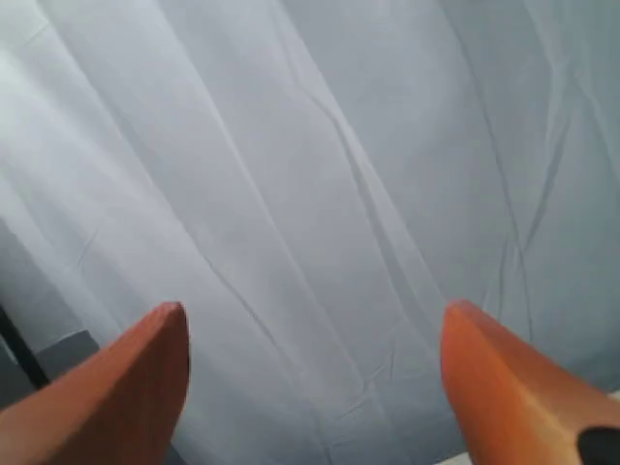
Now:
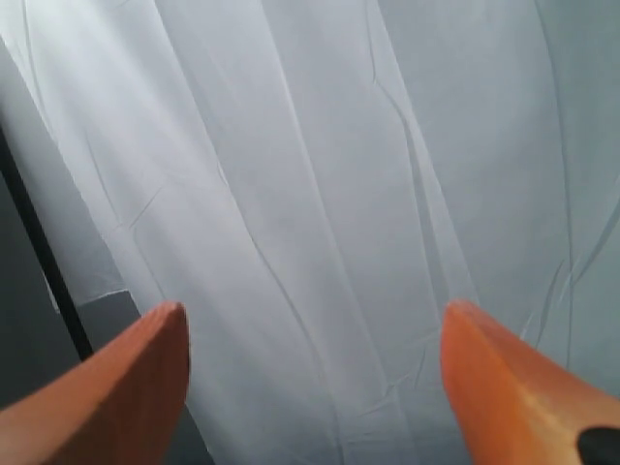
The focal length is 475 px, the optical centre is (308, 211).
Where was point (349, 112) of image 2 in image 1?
[280, 119]
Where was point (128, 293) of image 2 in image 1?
[86, 331]
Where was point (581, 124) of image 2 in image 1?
[504, 100]
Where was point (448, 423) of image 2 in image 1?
[426, 409]
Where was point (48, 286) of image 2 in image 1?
[2, 338]
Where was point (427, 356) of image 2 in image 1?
[396, 346]
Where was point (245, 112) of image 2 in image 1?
[177, 133]
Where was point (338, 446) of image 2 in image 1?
[324, 450]
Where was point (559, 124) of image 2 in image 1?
[483, 103]
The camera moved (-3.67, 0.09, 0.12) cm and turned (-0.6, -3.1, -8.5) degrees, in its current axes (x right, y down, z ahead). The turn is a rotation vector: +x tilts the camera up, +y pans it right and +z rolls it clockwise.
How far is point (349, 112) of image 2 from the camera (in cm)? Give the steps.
Same point in image 1: (280, 119)
Lens distortion: small
Corrected for the turn = (280, 119) rotated by (0.6, 3.1, 8.5) degrees = (320, 113)
Shift in x = 320 - 349 = -29 px
Pixels from centre = 320 - 308 = 12 px
Depth = (focal length · move right - pixels from centre · move ahead) / shift = (475 · (-3.67) - 12 · 0.12) / (-29) = (-1743.25 - 1.44) / (-29) = -1744.69 / (-29) = 60.2 cm
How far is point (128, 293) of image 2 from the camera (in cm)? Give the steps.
Same point in image 1: (86, 331)
Lens distortion: small
Corrected for the turn = (86, 331) rotated by (0.6, 3.1, 8.5) degrees = (103, 292)
Shift in x = 103 - 128 = -25 px
Pixels from centre = 103 - 308 = -205 px
Depth = (focal length · move right - pixels from centre · move ahead) / shift = (475 · (-3.67) - (-205) · 0.12) / (-25) = (-1743.25 - (-24.6)) / (-25) = -1718.65 / (-25) = 68.7 cm
